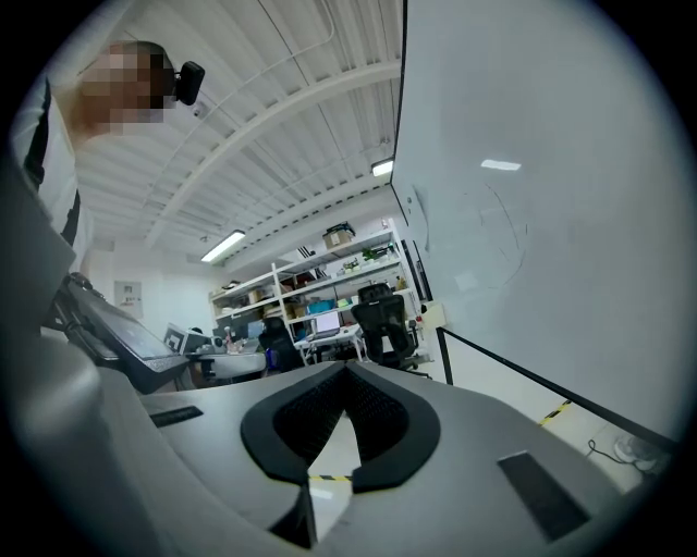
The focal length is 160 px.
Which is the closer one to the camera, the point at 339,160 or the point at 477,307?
the point at 477,307

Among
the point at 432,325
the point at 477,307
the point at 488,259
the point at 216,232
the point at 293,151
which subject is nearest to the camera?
the point at 488,259

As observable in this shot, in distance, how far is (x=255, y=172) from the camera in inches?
83.19

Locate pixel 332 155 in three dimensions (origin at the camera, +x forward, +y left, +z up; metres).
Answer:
(2.235, 0.189, 1.855)

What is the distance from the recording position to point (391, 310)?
1701 mm

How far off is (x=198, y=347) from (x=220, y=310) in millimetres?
4716

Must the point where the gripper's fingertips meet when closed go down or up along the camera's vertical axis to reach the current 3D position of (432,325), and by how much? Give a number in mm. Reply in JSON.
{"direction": "down", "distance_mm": 221}

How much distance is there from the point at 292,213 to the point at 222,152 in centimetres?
204.6

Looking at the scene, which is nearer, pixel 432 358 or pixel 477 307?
pixel 477 307

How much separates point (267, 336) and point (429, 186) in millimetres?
1969

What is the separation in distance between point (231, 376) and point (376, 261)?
2599 millimetres

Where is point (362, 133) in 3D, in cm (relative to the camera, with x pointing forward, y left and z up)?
(190.7, -24.5, 199.7)

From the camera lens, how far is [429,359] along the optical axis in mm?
2169

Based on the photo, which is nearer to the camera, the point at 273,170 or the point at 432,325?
the point at 432,325

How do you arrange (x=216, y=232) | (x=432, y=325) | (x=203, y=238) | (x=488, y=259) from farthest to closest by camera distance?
(x=216, y=232)
(x=203, y=238)
(x=432, y=325)
(x=488, y=259)

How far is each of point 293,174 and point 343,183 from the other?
1045 mm

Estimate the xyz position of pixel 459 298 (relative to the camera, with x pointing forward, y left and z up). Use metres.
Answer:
(0.623, -0.492, -0.108)

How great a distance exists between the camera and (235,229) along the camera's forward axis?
10.902ft

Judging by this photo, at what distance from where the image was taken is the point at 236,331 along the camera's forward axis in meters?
2.675

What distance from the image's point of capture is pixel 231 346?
2377 millimetres

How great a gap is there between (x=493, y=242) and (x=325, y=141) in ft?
8.132

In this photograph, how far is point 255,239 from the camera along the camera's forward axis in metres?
3.920

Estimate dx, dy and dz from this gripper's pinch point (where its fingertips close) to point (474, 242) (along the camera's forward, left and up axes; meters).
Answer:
(0.325, -0.411, 0.152)

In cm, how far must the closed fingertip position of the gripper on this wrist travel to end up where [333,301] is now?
283.4

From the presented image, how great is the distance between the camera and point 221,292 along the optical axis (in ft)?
11.677

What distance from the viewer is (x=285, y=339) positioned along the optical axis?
1.967 m

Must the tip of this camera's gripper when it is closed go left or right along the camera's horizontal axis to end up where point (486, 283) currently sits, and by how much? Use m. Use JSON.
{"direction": "right", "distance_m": 0.453}
